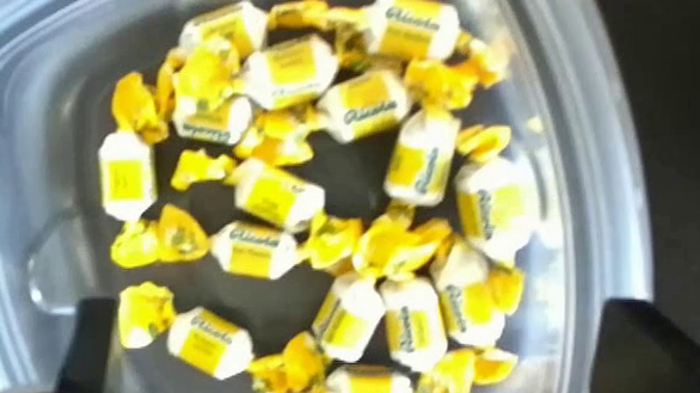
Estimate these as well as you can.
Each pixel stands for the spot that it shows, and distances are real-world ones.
The straight-line distance between the spot at pixel (108,157) and the spot at pixel (480,192) is 4in.
The range from the camera to the spot at pixel (172,349) is 10in.
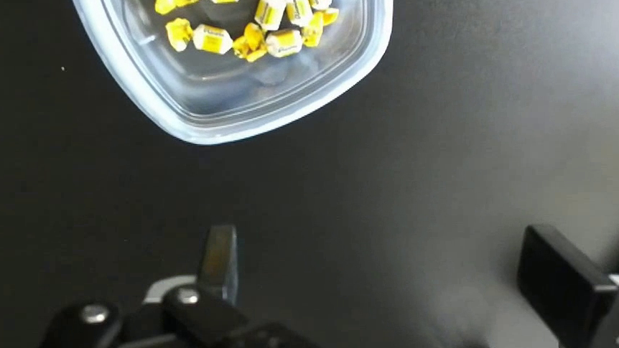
The straight-line distance between the spot at pixel (383,170) and the spot at pixel (406,11) is 5in.
The range from the camera to the spot at pixel (336,51) is 14in.
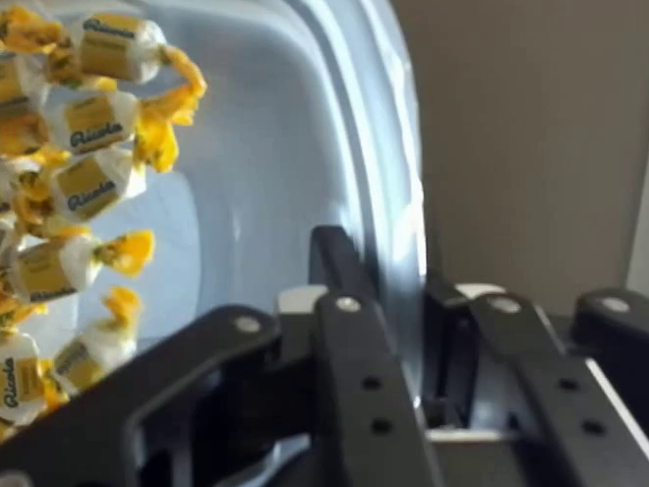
The straight-line distance between the spot at pixel (569,420) and the spot at pixel (84,113) is 5in.
The range from the camera to the spot at pixel (621,331) is 5in.
